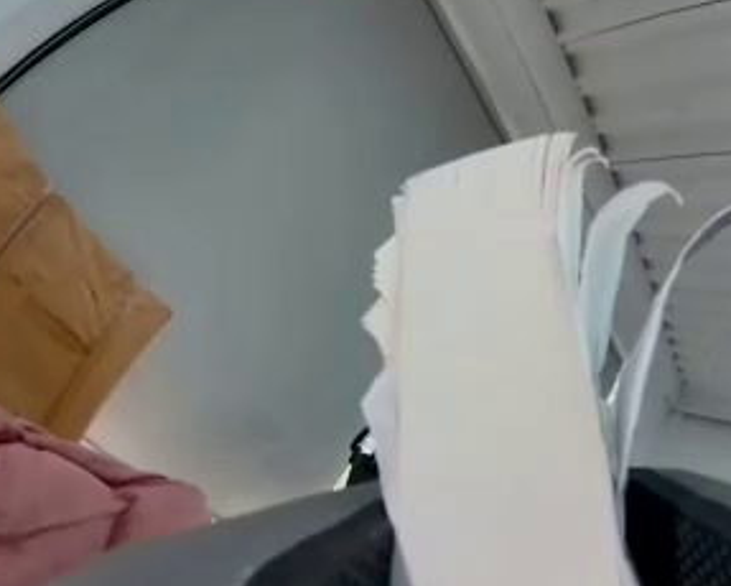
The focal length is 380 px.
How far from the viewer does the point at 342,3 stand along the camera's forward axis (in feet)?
4.261

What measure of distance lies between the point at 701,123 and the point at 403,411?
1.980 meters

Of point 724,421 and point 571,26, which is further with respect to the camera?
point 724,421

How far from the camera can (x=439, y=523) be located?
72 mm

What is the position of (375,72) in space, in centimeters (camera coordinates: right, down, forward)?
(-1.0, -82.7, 140.6)

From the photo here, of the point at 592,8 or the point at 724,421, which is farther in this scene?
the point at 724,421

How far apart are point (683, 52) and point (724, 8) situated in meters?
0.257

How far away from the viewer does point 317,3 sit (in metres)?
1.258

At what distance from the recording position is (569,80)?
155.2 cm

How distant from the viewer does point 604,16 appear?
3.980 feet

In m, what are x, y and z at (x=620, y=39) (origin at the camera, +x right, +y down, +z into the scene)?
(0.991, -1.142, 1.234)

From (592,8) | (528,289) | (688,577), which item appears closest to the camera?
(688,577)

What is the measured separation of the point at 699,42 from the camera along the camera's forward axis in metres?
0.971

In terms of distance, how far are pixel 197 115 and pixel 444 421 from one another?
1.312 meters

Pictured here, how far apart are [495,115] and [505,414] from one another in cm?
190.5

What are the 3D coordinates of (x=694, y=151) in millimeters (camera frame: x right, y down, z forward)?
(1490, -715, 1310)

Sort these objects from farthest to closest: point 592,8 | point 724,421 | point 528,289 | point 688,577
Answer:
point 724,421
point 592,8
point 528,289
point 688,577

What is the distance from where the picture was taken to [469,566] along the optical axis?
0.065 m

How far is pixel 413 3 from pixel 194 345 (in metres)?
1.500

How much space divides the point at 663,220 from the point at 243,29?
2212 millimetres

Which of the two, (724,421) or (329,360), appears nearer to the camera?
(329,360)

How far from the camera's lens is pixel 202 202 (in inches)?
47.16

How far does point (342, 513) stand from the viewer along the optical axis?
0.073 m
